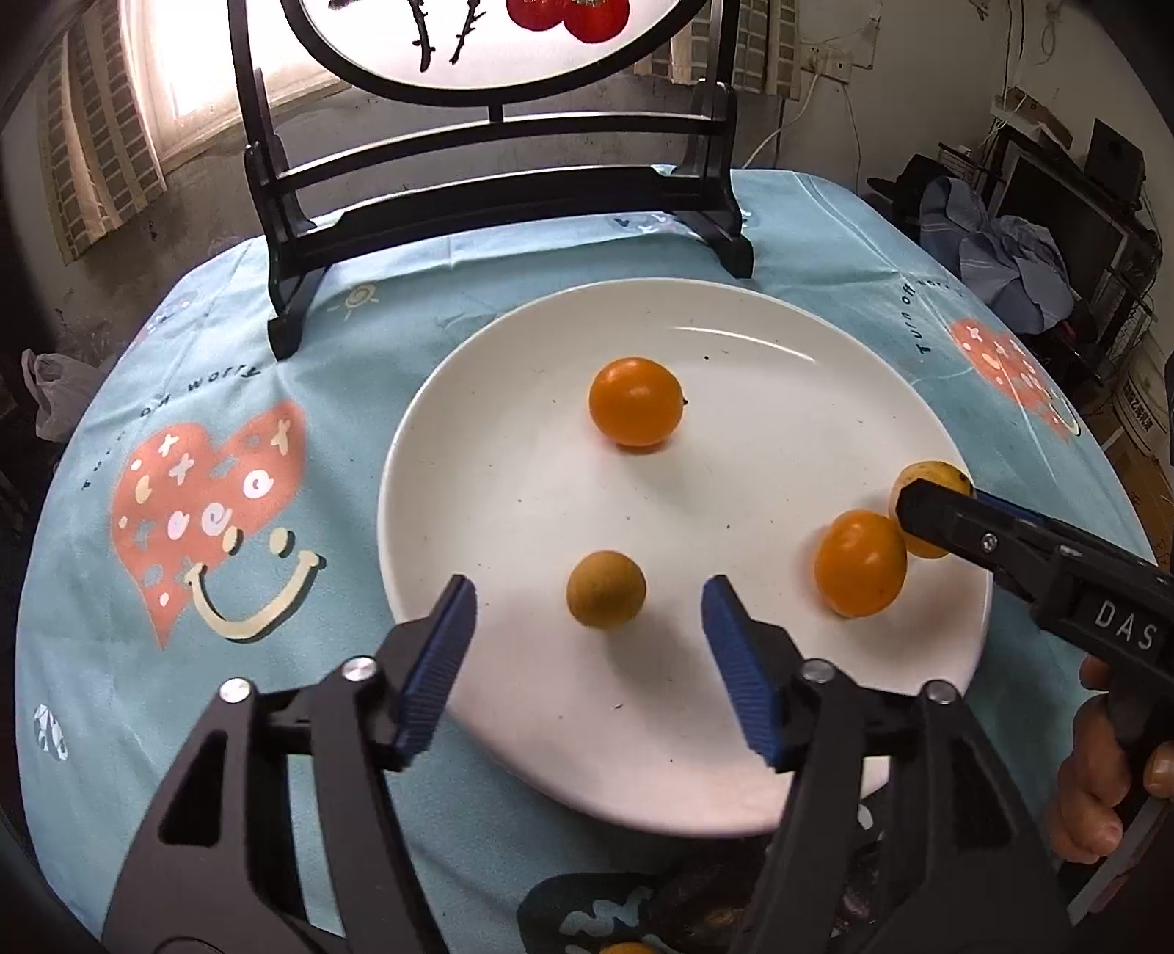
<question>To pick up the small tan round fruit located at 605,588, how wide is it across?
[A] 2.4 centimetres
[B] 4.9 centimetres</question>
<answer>A</answer>
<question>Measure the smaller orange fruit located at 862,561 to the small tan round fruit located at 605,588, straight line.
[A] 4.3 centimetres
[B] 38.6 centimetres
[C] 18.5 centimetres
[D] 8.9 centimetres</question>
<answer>D</answer>
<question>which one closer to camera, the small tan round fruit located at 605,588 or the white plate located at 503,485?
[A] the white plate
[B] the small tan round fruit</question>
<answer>B</answer>
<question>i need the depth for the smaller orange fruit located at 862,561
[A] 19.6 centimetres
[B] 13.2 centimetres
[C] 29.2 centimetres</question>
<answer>B</answer>
